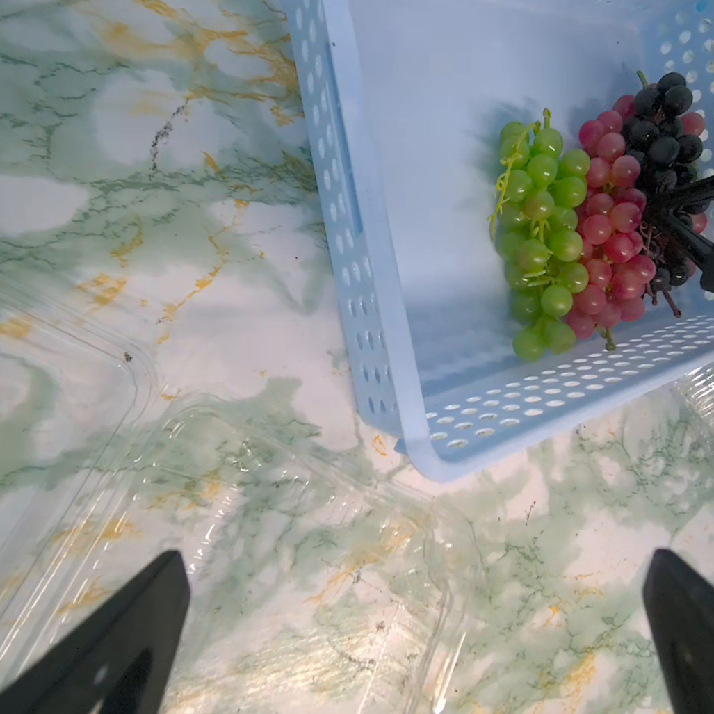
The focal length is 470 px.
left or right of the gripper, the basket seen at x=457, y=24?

right

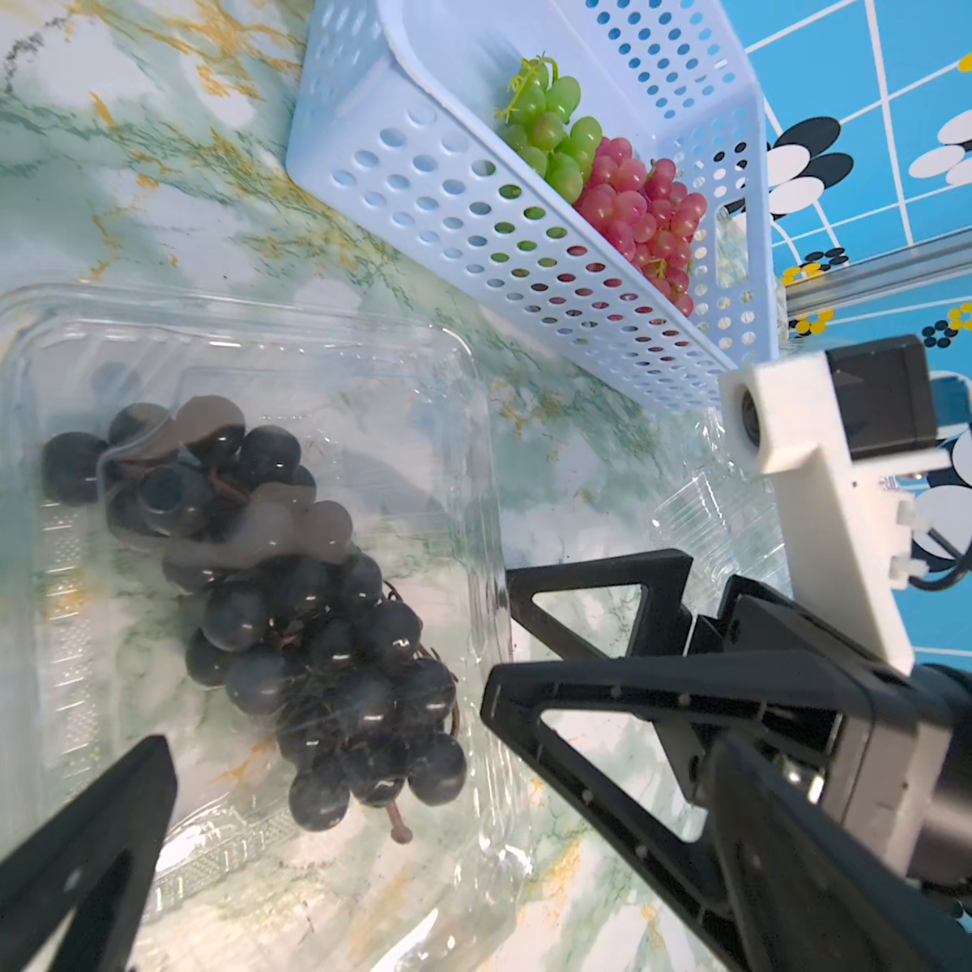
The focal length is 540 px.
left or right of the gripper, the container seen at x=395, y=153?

left

